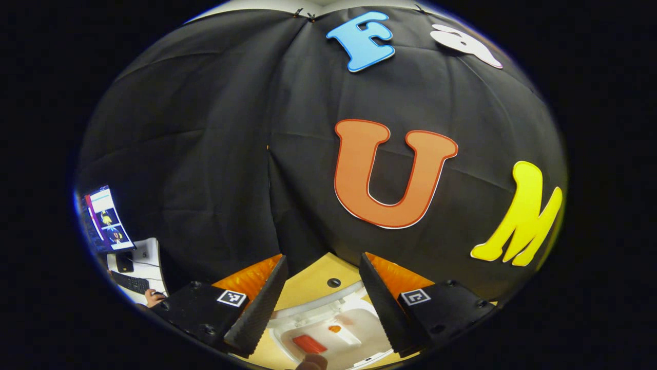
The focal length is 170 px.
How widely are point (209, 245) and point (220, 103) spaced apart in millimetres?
670

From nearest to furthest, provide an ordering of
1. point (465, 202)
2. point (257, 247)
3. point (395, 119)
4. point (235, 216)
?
point (465, 202)
point (395, 119)
point (235, 216)
point (257, 247)

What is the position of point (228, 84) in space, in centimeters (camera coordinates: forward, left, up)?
(39.0, 35.5, 42.7)

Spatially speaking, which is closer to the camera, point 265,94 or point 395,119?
point 395,119

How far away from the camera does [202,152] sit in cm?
44.4

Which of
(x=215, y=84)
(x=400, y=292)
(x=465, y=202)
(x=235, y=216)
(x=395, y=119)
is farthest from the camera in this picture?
(x=235, y=216)

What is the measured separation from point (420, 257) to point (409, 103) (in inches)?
17.08

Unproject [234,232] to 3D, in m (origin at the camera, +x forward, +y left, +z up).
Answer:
(0.609, 0.402, -0.210)

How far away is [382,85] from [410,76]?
82 millimetres

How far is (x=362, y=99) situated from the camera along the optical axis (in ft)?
1.156

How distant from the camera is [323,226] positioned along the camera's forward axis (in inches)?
20.94

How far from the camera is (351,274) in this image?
22.25 inches

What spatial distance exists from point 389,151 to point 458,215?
23.4 centimetres

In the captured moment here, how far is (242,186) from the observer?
0.571 m

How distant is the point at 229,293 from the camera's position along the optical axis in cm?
6.2

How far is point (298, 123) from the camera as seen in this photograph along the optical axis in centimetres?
47.3

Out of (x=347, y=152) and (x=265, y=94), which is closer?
(x=347, y=152)

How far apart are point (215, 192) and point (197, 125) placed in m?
0.297

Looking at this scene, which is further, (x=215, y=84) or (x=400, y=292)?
(x=215, y=84)

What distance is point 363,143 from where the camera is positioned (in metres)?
0.378

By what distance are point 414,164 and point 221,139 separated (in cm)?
59.9

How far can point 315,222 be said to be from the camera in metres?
0.553

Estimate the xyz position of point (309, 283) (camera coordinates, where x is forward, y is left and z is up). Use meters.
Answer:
(0.528, 0.068, -0.410)
